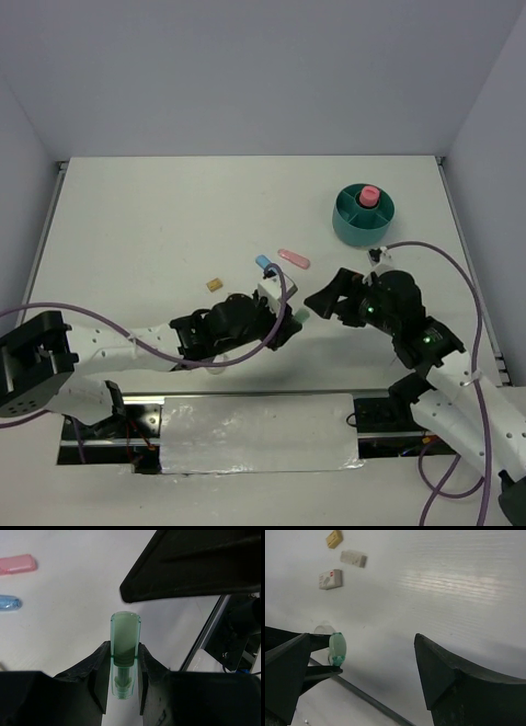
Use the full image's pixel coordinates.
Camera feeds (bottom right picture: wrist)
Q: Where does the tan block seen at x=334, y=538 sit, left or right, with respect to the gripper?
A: left
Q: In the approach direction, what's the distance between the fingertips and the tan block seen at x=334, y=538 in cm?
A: 26.2
